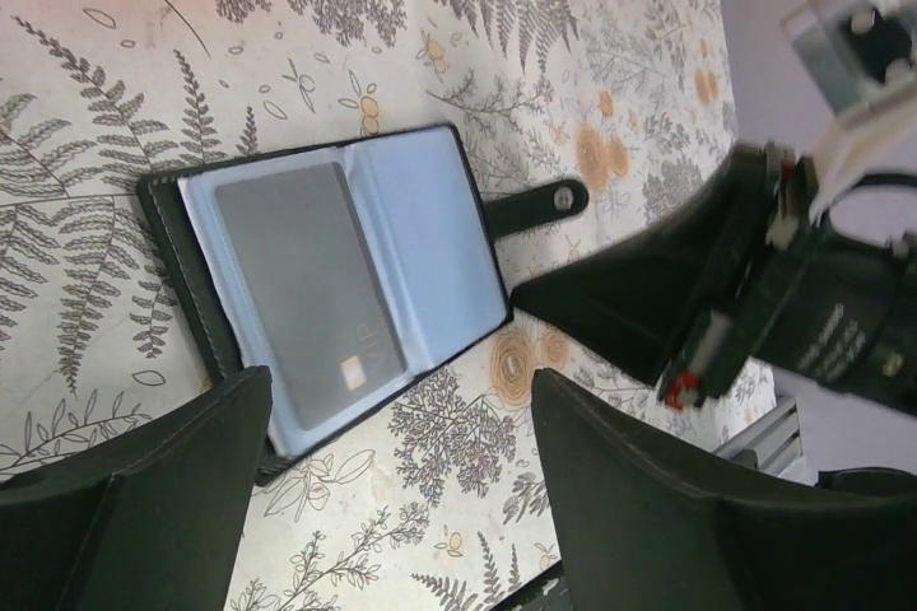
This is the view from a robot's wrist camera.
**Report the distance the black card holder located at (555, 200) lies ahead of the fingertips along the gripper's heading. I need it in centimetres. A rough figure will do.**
Around 13 cm.

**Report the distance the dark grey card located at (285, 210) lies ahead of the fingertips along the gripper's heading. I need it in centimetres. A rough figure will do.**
Around 7 cm.

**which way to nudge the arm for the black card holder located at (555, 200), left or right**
Right.

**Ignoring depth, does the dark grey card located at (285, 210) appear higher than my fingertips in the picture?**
Yes.

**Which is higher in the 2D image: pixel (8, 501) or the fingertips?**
The fingertips.

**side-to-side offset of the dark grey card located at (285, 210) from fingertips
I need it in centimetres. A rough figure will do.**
Left by 4 cm.

